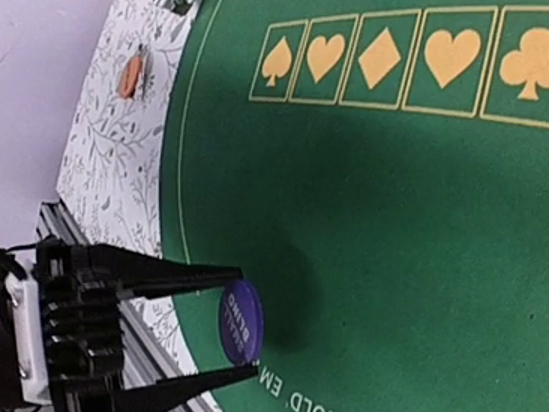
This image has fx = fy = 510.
Operator: How far away does the spot at column 125, row 208 sit from the point where this was shot?
(a) 1474 mm
(b) 856 mm
(c) 497 mm
Robot: (c) 497 mm
Operator: what is distance between the spot at column 54, row 35 and the spot at column 213, row 29
(a) 434 mm
(b) 242 mm
Robot: (a) 434 mm
Operator: Find the difference in distance from the camera, the spot at column 201, row 51 versus the spot at column 213, row 364.
(a) 40 mm
(b) 86 mm
Robot: (b) 86 mm
Operator: What's the depth of the spot at column 54, row 35 in this frame?
(a) 714 mm
(b) 1262 mm
Robot: (a) 714 mm
Operator: Depth check: is the spot at column 213, row 29 in front of the spot at column 125, row 402 from the camera's point of view?
(a) Yes
(b) No
Robot: (b) No
